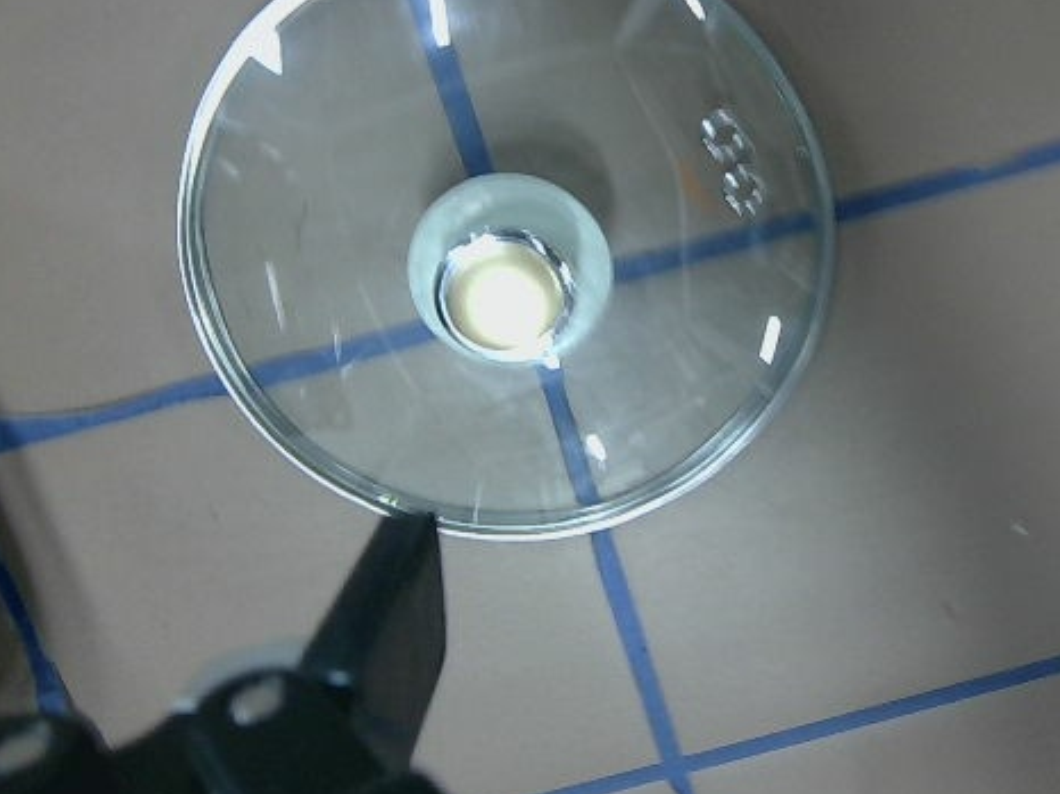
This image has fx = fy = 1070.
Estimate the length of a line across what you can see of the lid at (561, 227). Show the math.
Actual size ≈ 24.0 cm
Endpoints: (180, 227), (831, 227)
Size in pixels = 831 - 180 = 651 px
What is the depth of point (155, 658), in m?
0.444
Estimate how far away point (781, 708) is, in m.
0.480
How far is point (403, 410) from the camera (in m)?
0.417
